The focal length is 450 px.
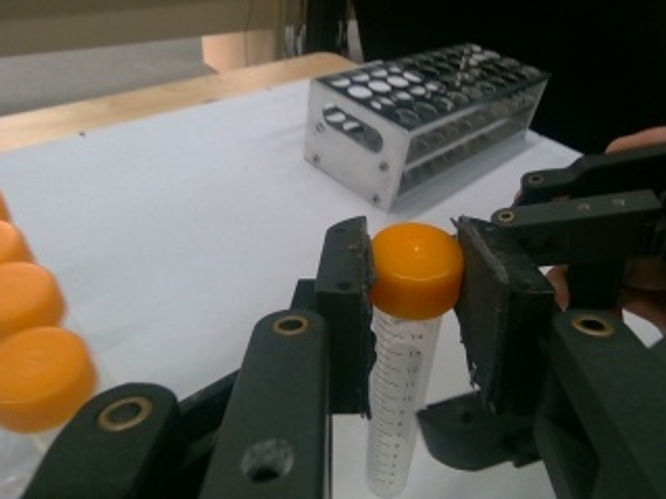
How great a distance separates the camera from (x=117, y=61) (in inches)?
86.28

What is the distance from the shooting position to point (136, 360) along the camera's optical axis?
0.242 meters

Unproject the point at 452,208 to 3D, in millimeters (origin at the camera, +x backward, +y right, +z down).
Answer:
(-375, 101, -34)

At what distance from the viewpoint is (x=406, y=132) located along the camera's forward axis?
316 mm

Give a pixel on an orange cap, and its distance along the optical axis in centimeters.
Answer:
[417, 271], 10.0 centimeters

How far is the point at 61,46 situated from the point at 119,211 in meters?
1.345

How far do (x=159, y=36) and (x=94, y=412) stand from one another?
67.40 inches

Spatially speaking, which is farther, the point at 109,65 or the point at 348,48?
the point at 109,65

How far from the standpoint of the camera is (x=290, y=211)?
13.82 inches

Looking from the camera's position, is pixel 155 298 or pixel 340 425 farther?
pixel 155 298

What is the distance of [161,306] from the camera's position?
0.885ft

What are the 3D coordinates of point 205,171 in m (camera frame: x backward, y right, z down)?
(-0.378, -0.104, -0.064)

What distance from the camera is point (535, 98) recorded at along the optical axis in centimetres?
45.6

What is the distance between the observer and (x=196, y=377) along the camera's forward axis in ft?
0.781

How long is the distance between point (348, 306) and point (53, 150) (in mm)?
385

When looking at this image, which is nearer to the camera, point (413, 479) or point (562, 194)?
point (562, 194)

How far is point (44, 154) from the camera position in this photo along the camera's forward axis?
1.216 feet

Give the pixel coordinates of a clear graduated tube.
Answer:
(398,383)

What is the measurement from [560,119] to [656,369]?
112.1cm
